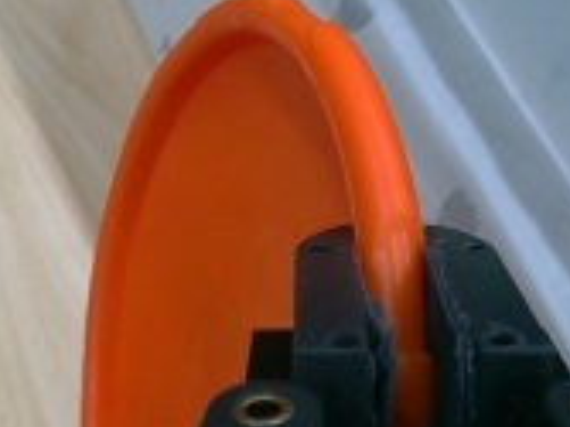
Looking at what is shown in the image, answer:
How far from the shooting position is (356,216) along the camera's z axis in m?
0.109

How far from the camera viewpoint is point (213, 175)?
0.696 ft

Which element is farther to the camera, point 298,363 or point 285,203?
point 285,203

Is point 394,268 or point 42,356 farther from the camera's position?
point 42,356

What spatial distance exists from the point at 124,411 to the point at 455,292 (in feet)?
0.596

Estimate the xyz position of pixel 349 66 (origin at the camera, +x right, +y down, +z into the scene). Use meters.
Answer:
(0.012, -0.026, 0.131)

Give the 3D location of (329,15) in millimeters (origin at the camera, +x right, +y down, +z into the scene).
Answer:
(19, -82, 310)

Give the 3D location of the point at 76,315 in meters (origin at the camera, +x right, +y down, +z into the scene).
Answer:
(-0.109, 0.054, 0.398)

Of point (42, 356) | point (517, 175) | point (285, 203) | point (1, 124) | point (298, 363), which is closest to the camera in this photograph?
point (298, 363)

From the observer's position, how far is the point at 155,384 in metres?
0.233

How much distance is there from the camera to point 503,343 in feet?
0.259

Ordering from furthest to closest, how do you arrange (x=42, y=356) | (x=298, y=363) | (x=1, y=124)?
(x=1, y=124), (x=42, y=356), (x=298, y=363)

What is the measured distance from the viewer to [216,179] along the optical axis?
0.211 metres

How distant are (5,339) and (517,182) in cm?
36.2

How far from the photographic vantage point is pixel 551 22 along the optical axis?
0.544 metres

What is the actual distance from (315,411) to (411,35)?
54.5 centimetres

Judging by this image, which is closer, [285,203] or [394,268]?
[394,268]

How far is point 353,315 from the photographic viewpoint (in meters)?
0.085

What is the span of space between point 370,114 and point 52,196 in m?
0.341

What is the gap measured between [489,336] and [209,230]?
14.3 centimetres

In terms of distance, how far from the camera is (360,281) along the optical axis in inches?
3.72

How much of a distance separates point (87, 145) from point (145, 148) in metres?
0.233

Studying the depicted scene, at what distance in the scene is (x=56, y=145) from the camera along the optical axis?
0.445 meters
